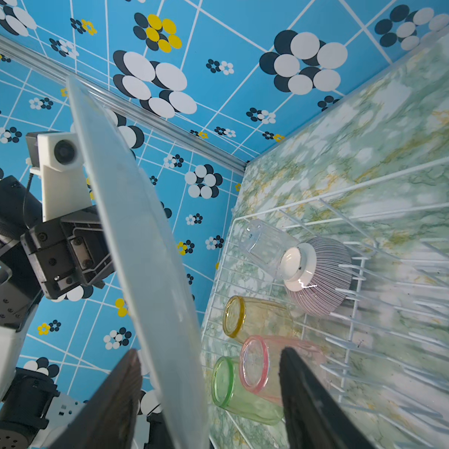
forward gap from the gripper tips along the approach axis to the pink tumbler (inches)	5.7
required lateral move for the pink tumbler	right
